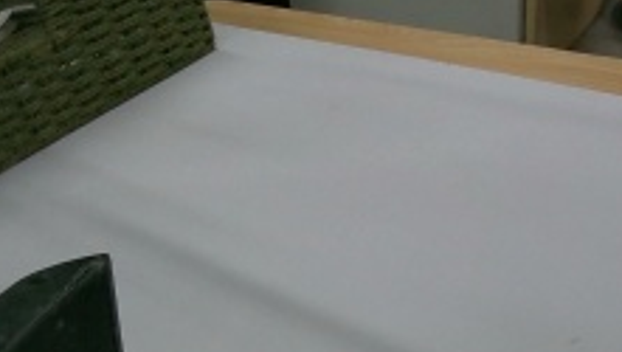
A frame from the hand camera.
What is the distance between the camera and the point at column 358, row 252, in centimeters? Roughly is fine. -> 33
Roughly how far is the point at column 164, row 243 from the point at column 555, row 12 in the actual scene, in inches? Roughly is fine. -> 59
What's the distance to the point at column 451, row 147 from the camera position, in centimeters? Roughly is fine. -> 40
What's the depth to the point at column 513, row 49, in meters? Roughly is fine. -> 0.53
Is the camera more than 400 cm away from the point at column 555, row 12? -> No
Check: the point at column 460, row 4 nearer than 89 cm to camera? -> No
